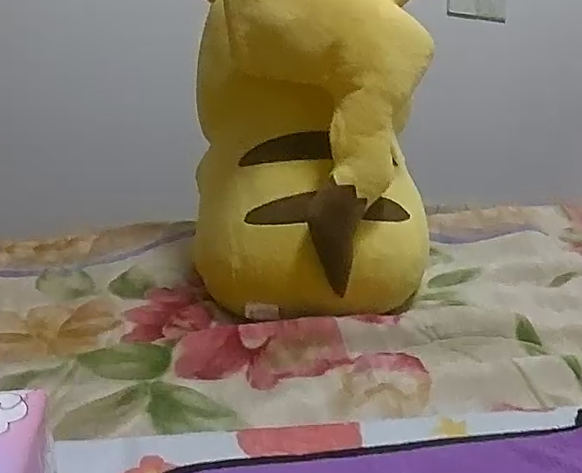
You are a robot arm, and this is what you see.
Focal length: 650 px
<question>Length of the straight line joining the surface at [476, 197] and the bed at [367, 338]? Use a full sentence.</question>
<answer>The estimated distance from the bed at [367, 338] to the surface at [476, 197] is 1294 millimetres.</answer>
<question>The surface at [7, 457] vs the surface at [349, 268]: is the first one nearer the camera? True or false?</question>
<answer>True</answer>
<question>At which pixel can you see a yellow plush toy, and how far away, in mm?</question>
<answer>[310, 144], 593 millimetres</answer>
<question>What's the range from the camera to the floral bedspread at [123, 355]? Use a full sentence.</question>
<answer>Looking through the camera, the floral bedspread at [123, 355] is about 524 millimetres away.</answer>
